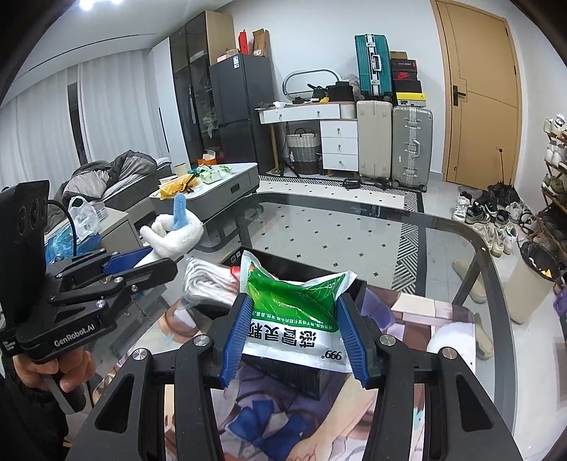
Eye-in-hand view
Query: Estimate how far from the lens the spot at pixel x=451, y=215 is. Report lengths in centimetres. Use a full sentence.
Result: The camera sees the spot at pixel x=451, y=215 at a depth of 130.6 cm.
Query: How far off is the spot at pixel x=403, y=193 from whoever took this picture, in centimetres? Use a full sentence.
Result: In camera coordinates, the spot at pixel x=403, y=193 has a depth of 163.0 cm.
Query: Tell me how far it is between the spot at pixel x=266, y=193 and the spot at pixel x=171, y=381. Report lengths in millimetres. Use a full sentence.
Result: The spot at pixel x=266, y=193 and the spot at pixel x=171, y=381 sit about 639 mm from each other.
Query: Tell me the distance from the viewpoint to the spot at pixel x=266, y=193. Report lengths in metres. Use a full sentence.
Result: Looking through the camera, the spot at pixel x=266, y=193 is about 0.662 m away.
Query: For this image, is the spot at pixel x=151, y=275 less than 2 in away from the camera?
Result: no
